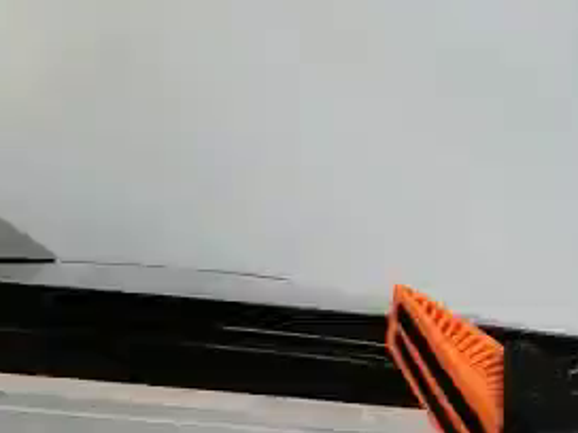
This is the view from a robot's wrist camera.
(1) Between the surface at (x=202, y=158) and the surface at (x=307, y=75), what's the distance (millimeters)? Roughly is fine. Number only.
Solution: 288
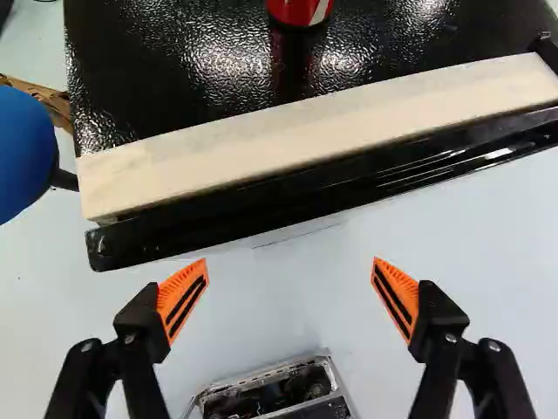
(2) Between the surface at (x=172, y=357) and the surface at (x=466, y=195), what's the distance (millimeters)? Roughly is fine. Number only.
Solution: 1501
